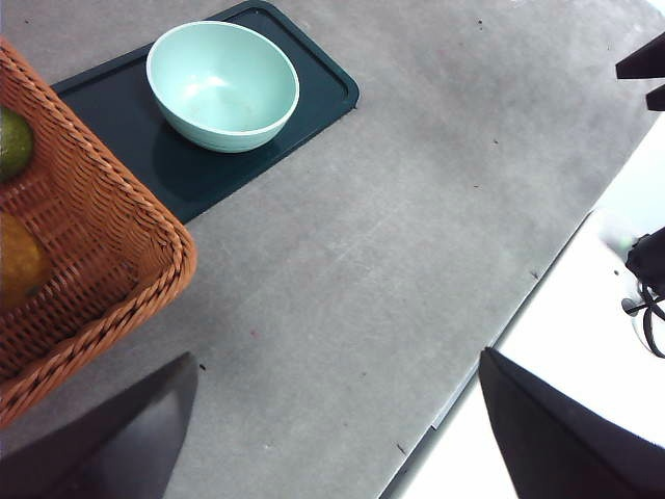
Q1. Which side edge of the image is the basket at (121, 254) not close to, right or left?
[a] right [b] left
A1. a

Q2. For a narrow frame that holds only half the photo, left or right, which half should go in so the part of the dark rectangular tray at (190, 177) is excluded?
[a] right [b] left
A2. a

